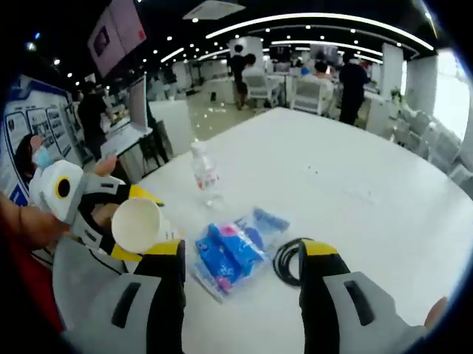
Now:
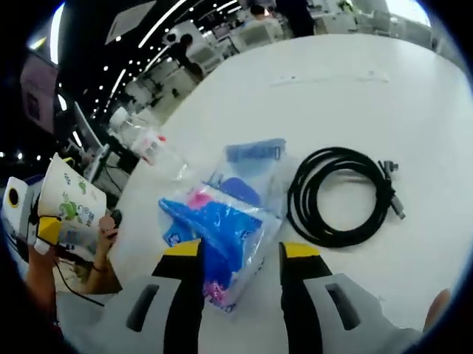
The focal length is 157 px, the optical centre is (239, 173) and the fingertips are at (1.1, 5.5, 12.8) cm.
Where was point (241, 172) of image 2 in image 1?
[259, 228]
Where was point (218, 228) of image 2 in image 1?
[241, 254]
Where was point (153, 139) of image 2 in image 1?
[214, 176]
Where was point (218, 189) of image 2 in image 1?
[242, 231]
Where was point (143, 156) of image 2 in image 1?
[199, 181]
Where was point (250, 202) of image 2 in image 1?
[258, 246]
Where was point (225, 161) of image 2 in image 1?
[250, 215]
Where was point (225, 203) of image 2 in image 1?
[245, 240]
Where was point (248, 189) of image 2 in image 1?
[259, 239]
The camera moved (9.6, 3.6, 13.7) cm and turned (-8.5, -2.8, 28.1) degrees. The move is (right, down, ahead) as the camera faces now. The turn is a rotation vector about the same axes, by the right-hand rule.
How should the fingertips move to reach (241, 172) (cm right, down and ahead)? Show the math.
Match in image 1: (259, 228)
Lens distortion: too large to triangulate
Depth ≈ 20.3 cm
Right of the camera = (x - centre x) × depth / focal length = (241 - 239) × 20.3 / 157 = 0.3 cm
Down from the camera = (y - centre y) × depth / focal length = (172 - 173) × 20.3 / 157 = -0.1 cm
Offset = (right, down, depth) - fingertips = (0.3, -0.1, 20.3) - (1.1, 5.5, 12.8) = (-0.8, -5.6, 7.5) cm
If I closed now, would that point be between the fingertips? no
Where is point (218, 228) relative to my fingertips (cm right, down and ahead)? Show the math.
Match in image 1: (241, 254)
Lens distortion: too large to triangulate
Depth ≈ 14.1 cm
Right of the camera ≈ -2.0 cm
Down from the camera ≈ 5.1 cm
Offset = (right, down, depth) - fingertips = (-2.0, 5.1, 14.1) - (1.1, 5.5, 12.8) = (-3.1, -0.4, 1.3) cm
If I closed now, would that point be between the fingertips? maybe
